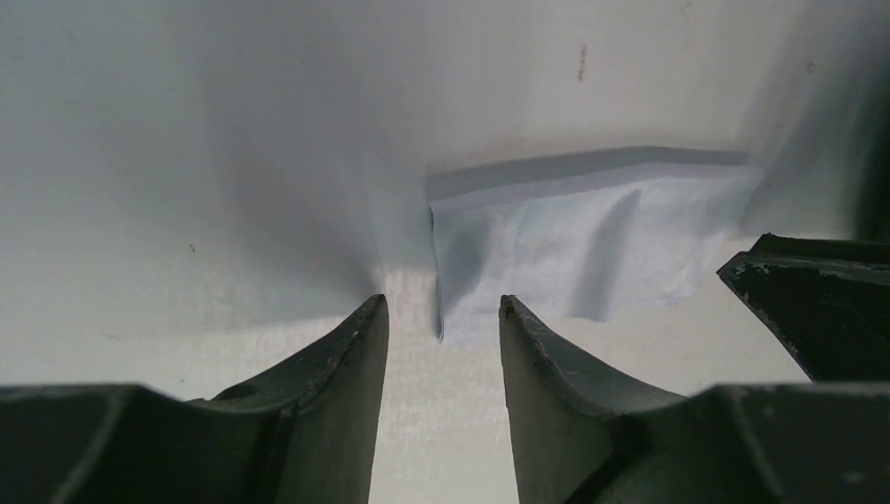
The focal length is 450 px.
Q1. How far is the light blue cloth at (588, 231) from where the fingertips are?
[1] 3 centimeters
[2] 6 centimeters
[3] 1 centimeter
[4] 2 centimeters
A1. 2

